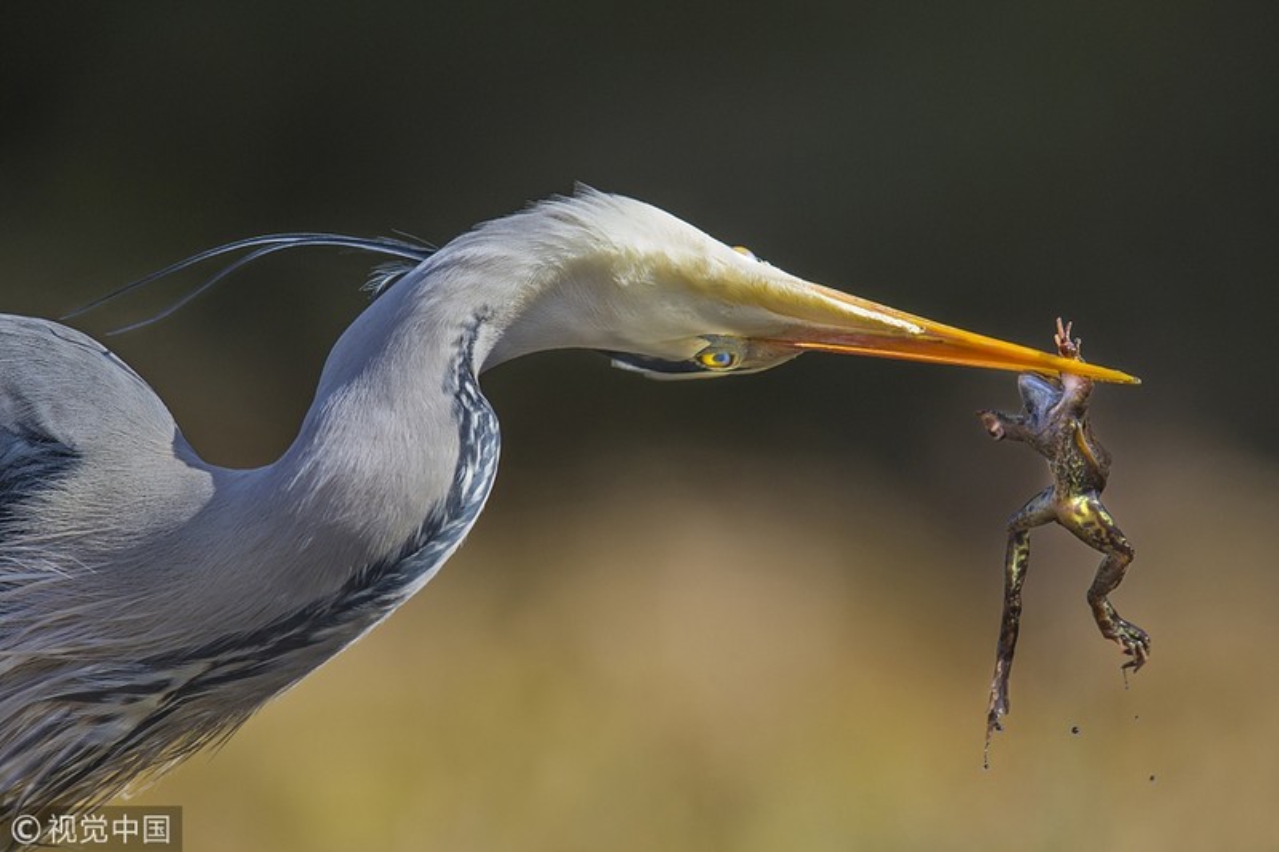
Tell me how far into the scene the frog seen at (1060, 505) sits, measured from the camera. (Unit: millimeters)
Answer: 796 mm
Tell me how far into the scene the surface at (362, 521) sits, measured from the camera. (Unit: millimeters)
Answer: 739 mm
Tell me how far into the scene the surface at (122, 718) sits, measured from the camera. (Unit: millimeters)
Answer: 780 mm
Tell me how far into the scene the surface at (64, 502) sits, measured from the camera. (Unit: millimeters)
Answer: 814 mm
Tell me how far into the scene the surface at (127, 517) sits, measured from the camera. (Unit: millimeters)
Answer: 802 mm
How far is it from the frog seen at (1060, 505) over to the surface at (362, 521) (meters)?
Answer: 0.222 m
